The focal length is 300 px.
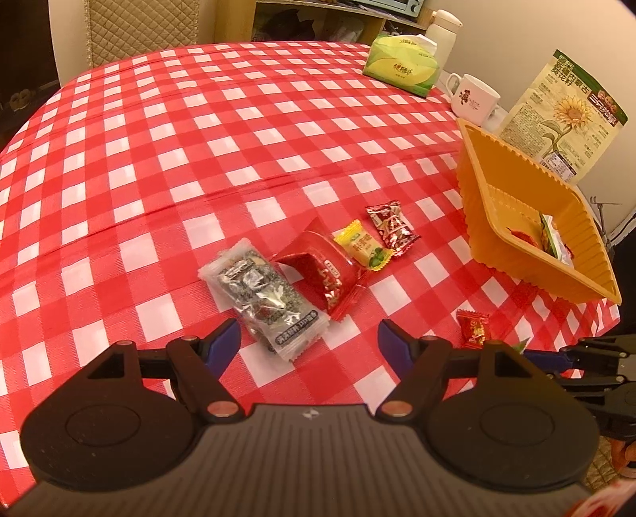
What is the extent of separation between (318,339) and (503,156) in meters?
0.364

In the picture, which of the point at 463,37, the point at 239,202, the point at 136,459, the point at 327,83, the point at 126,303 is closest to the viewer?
the point at 136,459

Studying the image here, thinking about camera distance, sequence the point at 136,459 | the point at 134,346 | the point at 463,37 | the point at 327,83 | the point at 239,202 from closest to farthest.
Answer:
1. the point at 136,459
2. the point at 134,346
3. the point at 239,202
4. the point at 327,83
5. the point at 463,37

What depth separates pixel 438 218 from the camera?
0.301 metres

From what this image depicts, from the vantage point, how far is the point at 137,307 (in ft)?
0.600

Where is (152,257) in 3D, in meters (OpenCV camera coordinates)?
(-0.121, 0.004, 0.205)

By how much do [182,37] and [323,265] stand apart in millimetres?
1141

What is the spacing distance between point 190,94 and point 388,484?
441 millimetres

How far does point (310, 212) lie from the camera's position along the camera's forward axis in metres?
0.263

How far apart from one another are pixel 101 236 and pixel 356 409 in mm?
238

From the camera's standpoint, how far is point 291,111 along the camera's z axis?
36.1cm

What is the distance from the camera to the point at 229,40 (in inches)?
36.85

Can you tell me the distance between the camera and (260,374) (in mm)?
180

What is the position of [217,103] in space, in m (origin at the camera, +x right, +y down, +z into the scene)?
(-0.123, -0.196, 0.344)

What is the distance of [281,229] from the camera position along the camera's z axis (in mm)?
247

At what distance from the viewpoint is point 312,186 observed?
28.0 cm

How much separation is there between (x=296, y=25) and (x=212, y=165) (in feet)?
4.098

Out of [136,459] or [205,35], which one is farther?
[205,35]

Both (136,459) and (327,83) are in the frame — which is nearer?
(136,459)

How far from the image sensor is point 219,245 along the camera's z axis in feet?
0.740

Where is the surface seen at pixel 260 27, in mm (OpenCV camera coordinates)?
(-239, -1056, 1091)

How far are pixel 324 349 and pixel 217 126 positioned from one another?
0.889ft

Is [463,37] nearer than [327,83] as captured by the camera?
No
